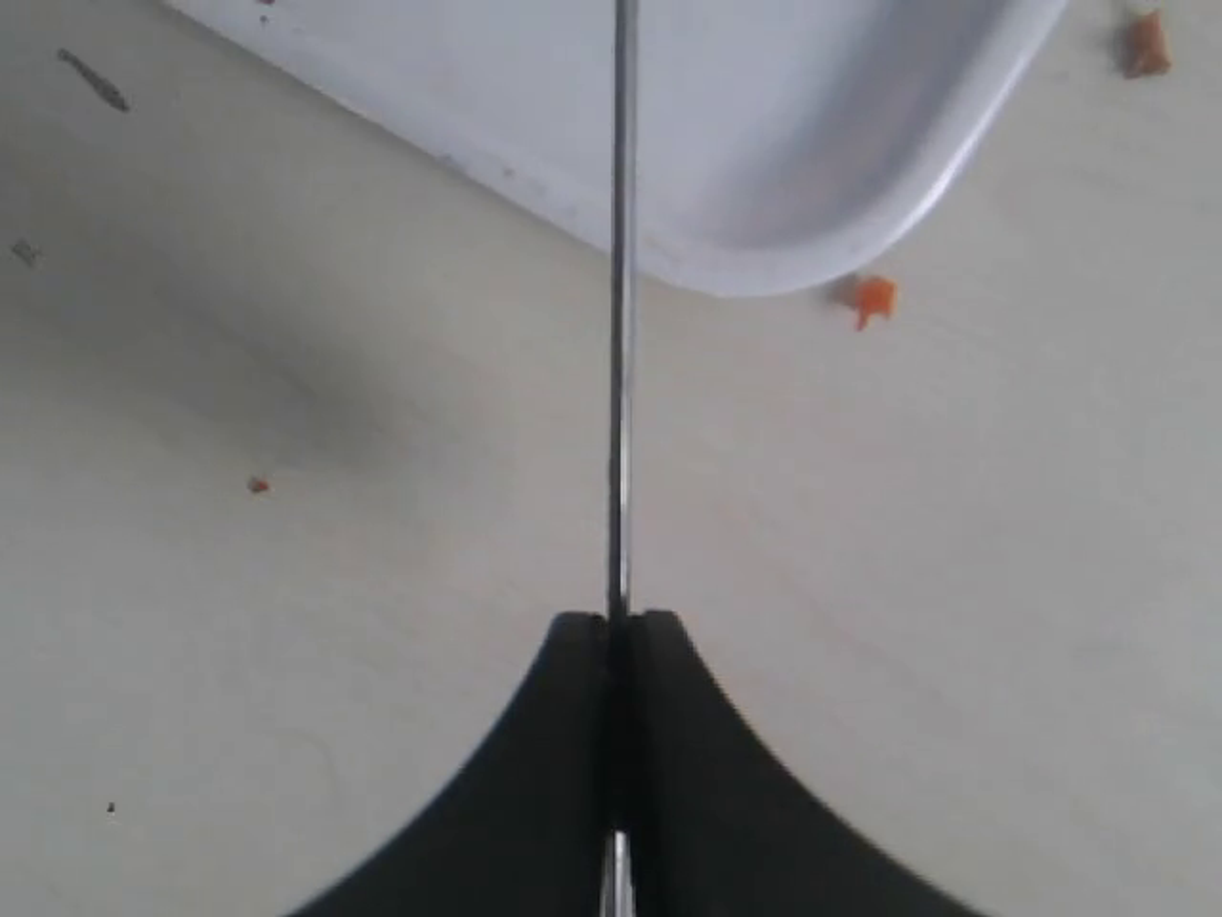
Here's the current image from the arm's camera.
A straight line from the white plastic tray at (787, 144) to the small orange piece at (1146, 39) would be 4.9 cm long.
